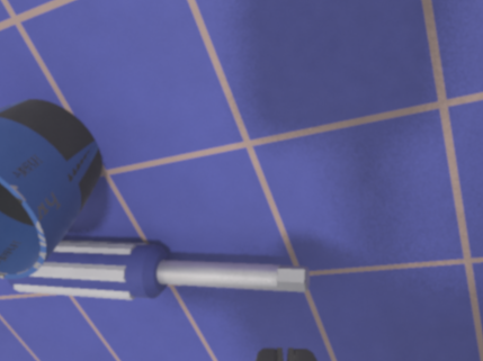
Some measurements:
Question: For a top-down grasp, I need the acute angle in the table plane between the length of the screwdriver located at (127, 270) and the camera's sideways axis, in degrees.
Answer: 11

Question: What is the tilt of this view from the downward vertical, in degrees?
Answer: 38

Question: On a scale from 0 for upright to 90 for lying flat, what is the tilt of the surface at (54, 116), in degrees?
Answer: 9

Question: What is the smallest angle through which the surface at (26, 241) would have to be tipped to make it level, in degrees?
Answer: 85

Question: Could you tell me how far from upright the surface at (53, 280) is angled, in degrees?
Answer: 85

